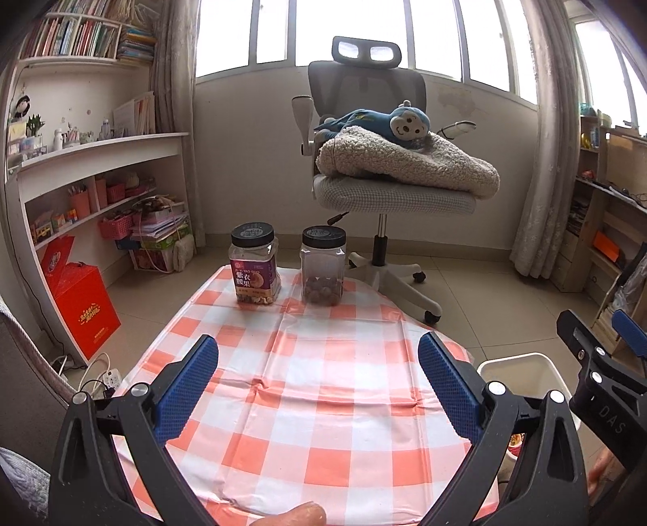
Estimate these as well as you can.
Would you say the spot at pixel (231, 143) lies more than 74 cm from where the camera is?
Yes
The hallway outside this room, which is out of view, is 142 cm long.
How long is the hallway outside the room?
142 cm
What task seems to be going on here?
A pair of grippers seems to be about to handle the two lidded jars on the table.
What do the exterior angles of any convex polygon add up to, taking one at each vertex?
They always add up to 360 degrees.
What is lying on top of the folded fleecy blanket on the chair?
A blue stuffed toy
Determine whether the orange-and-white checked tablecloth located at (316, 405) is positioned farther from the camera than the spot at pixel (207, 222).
No
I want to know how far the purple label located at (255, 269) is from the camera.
51.0 cm
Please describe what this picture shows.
Two black gripper arms reach over a table with a checked cloth and two dark-lidded jars, in a room with an office chair, shelves and windows.
